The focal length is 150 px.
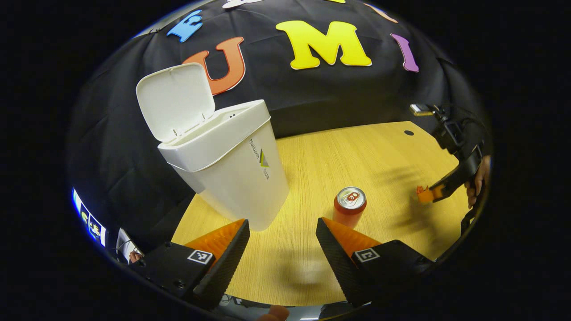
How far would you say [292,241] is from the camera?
275 mm

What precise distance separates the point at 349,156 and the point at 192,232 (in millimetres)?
604

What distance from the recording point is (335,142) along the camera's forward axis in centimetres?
54.1

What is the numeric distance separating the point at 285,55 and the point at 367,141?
498mm

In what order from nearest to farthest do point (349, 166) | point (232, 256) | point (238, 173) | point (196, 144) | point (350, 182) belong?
point (232, 256) < point (196, 144) < point (238, 173) < point (350, 182) < point (349, 166)

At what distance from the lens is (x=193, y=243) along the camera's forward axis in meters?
0.078

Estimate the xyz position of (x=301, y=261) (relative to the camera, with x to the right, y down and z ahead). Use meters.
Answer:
(0.035, 0.230, 0.228)

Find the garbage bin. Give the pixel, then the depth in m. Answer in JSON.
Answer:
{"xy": [231, 178], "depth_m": 0.207}

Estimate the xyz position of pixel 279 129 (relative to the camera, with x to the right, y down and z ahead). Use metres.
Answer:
(-0.023, -0.169, 0.606)

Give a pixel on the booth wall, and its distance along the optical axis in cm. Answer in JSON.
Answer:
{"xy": [339, 97], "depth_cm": 48.8}

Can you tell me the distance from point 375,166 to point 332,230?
1.248ft

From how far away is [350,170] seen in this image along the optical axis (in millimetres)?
407

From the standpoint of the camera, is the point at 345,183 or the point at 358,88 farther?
the point at 358,88

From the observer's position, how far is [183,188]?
67.8 centimetres

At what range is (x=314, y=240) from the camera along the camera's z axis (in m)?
0.265

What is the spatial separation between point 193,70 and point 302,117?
0.453m

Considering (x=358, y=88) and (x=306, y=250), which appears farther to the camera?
(x=358, y=88)

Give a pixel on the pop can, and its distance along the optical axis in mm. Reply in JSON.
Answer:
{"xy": [349, 208], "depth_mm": 205}

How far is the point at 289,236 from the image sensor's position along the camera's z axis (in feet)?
0.944

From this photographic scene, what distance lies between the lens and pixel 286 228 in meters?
0.307
